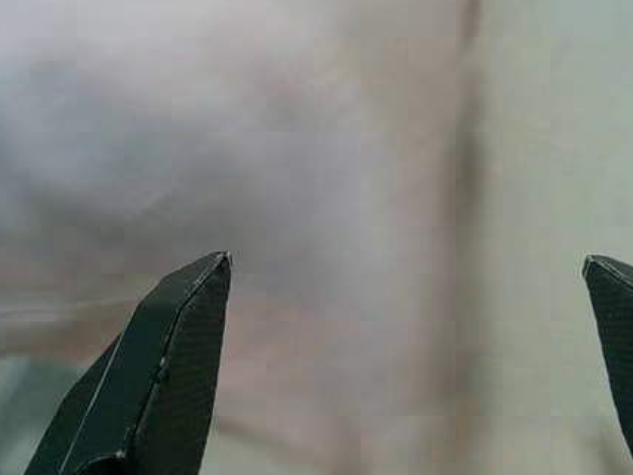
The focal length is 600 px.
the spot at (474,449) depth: 0.203 m
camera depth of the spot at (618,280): 0.098 m
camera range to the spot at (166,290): 0.094 m
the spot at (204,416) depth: 0.095 m
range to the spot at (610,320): 0.101 m
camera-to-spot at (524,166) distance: 0.277 m
